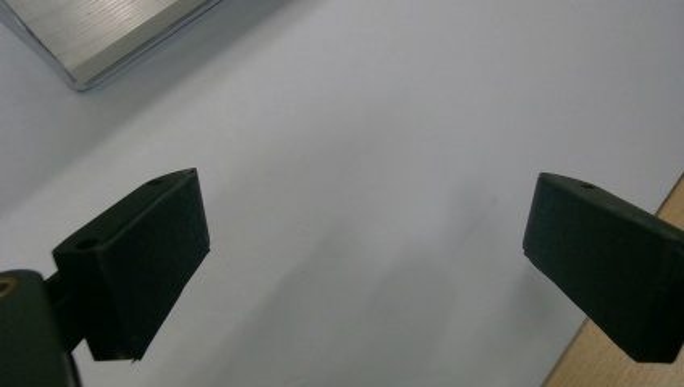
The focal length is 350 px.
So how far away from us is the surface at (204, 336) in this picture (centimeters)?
~12.1 cm
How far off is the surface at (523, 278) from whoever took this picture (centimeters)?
~11.8 cm
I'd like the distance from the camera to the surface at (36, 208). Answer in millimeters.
~159 mm
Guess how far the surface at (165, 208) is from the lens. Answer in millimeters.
~79 mm
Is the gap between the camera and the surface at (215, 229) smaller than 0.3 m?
Yep
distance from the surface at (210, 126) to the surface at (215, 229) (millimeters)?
~57 mm
